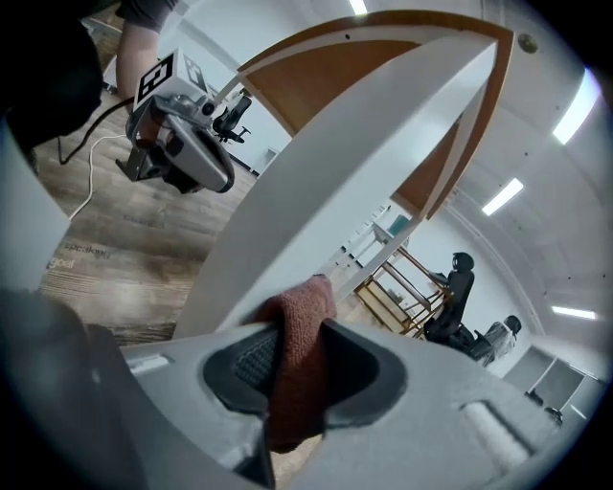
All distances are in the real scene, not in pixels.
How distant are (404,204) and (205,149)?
83.8 centimetres

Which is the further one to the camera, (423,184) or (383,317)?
(383,317)

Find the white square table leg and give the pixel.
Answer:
[326, 181]

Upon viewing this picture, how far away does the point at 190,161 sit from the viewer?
9.8cm

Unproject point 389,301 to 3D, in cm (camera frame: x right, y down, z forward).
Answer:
(92.9, 63.0, 146.1)

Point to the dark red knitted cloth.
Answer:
(304, 304)

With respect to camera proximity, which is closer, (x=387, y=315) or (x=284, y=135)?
(x=387, y=315)

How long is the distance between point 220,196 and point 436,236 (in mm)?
4495

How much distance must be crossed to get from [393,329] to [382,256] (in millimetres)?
1002

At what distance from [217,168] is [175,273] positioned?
34.3 centimetres

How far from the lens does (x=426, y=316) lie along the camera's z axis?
1.000 metres

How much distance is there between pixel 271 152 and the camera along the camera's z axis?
299.5 centimetres

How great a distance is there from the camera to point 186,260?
1.145 ft

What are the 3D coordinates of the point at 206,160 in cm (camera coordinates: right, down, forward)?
(-9.3, -8.0, 10.5)

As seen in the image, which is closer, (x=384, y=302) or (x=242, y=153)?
(x=384, y=302)

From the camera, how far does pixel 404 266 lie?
10.781 ft

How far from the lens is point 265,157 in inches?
118.70

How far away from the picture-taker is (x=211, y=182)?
0.118 meters

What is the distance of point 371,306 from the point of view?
1.325 meters
